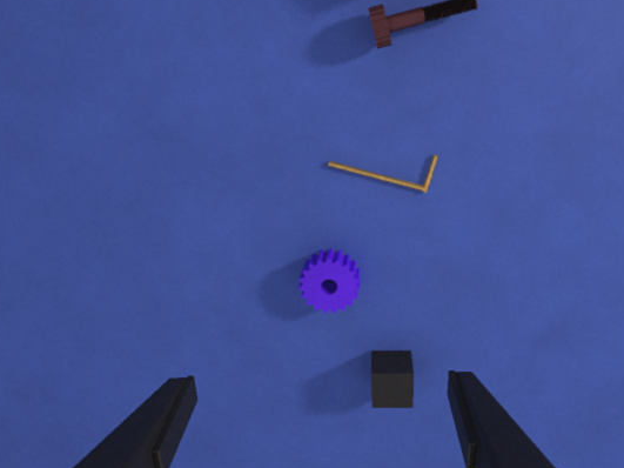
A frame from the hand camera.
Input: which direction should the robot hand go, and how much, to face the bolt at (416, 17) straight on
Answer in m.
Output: Right by 0.047 m; up by 0.097 m.
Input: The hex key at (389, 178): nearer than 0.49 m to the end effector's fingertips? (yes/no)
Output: Yes.
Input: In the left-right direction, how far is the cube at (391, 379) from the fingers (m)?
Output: Right by 0.036 m.
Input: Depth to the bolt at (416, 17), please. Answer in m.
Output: Roughly 0.303 m.
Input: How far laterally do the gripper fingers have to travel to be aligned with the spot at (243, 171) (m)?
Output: Left by 0.069 m.
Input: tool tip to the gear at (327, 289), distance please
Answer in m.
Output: Roughly 0.237 m.
